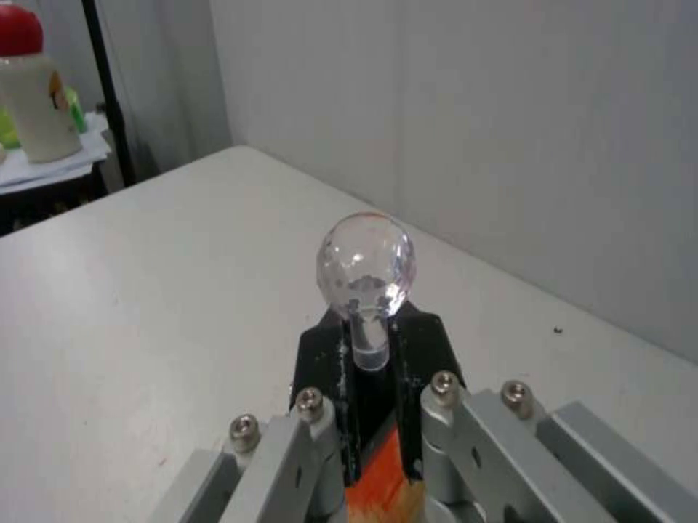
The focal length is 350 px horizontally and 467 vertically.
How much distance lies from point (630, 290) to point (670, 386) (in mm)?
56

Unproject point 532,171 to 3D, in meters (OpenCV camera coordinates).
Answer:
(0.153, -0.059, 0.294)

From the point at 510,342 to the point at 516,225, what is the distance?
0.088 m

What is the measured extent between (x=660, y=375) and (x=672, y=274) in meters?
0.054

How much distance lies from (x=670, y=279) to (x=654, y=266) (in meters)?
0.011

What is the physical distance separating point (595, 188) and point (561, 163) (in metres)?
0.029

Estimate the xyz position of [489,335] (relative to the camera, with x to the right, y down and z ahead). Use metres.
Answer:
(0.105, 0.041, 0.264)

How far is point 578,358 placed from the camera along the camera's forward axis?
0.247 meters

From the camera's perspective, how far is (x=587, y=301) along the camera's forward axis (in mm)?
280

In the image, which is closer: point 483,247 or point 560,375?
point 560,375

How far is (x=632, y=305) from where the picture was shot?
259mm

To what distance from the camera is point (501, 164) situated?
12.12 inches

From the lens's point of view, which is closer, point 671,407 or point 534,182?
point 671,407

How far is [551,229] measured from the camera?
29.0 centimetres

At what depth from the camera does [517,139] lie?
11.70 inches

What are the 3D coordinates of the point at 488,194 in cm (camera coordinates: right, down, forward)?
(12.6, -4.7, 31.9)

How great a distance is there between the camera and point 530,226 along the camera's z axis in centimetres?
29.9

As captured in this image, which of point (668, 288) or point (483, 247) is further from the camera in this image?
point (483, 247)

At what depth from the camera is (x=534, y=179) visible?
0.964 feet

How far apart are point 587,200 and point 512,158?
6.3 centimetres

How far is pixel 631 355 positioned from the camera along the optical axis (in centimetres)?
24.7
